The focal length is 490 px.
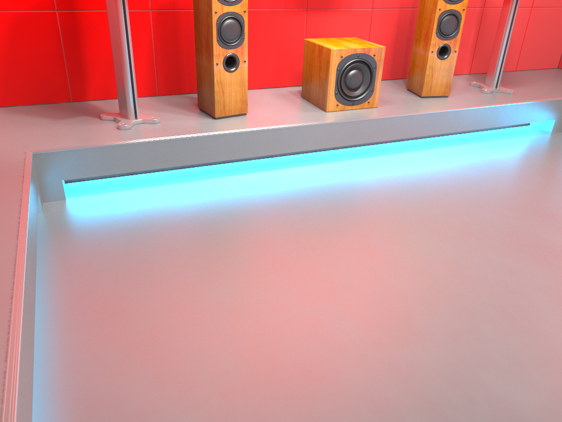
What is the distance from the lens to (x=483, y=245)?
208 cm

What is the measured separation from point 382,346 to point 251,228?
0.84 m

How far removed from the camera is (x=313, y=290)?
5.77ft

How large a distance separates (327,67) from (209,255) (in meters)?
1.41

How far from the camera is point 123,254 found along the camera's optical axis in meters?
1.92

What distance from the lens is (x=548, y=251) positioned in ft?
6.72

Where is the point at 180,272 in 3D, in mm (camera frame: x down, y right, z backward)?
(230, -377, -1831)

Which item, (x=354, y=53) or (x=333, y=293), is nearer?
(x=333, y=293)

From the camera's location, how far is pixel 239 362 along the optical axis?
1441 millimetres

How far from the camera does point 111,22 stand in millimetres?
2375

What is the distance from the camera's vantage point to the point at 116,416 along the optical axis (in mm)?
1260

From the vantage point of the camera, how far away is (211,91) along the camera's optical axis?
2.63 metres

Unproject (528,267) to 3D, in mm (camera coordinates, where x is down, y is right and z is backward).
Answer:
(224, 988, -1940)

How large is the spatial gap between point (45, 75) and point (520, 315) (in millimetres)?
2658

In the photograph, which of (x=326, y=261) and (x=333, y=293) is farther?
(x=326, y=261)

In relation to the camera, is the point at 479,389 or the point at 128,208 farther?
the point at 128,208

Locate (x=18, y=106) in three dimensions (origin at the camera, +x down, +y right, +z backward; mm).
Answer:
(-588, -1486, -2754)

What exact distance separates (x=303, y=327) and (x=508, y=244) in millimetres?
1065

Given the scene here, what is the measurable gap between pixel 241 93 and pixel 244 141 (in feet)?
1.05

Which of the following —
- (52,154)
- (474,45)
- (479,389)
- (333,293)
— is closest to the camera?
(479,389)

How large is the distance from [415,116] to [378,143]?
12.6 inches

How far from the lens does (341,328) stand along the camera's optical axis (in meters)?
1.59

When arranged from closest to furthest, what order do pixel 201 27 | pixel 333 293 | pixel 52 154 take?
pixel 333 293
pixel 52 154
pixel 201 27
